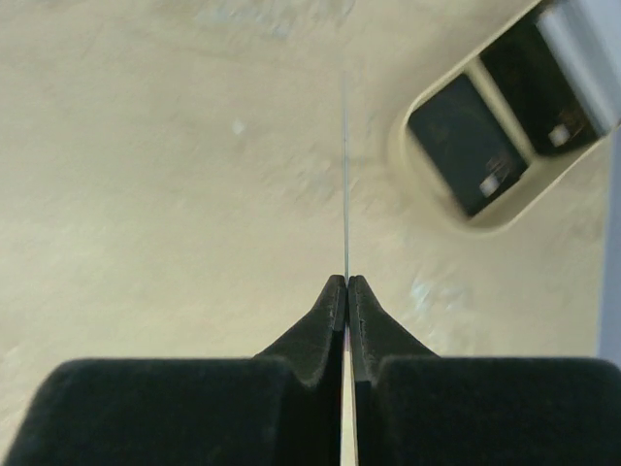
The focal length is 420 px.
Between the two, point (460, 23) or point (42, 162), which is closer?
point (42, 162)

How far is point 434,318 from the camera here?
0.306 m

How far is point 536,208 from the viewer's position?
30.9 centimetres

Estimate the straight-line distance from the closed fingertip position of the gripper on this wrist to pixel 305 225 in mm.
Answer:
145

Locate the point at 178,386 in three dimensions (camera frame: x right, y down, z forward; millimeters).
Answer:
(-10, 12, 33)

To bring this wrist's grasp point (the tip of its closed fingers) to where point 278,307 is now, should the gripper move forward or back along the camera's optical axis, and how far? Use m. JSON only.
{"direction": "forward", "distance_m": 0.145}

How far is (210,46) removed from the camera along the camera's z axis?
0.279m

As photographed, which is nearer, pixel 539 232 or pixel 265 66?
pixel 265 66

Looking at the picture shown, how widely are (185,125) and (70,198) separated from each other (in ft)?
0.275

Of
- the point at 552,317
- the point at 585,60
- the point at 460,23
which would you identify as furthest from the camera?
the point at 552,317

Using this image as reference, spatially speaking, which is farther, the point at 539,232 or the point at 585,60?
the point at 539,232

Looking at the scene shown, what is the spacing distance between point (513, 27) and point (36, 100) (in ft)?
1.003

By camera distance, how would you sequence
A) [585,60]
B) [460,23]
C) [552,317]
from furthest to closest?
[552,317] → [460,23] → [585,60]

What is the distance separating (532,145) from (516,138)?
13 mm

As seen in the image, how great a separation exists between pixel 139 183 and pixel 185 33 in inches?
3.92

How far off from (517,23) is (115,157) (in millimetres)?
275

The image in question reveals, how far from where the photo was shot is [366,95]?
291 mm

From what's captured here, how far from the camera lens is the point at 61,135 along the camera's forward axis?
0.896 feet

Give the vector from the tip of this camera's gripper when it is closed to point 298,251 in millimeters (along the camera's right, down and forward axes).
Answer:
(-21, -5, 144)

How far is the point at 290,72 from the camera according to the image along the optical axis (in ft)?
0.935

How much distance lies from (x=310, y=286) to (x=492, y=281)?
14.0 centimetres

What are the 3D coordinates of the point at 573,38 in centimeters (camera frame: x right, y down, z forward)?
(17.1, -12.7, 25.9)

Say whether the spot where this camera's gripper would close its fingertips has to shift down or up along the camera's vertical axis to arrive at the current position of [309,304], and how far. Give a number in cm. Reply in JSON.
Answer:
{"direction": "down", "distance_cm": 3.2}

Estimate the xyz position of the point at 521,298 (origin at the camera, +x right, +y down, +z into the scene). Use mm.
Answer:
(165, 51, 313)

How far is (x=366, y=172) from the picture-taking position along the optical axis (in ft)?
0.963

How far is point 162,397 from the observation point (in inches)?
1.29

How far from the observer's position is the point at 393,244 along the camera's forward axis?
299 mm
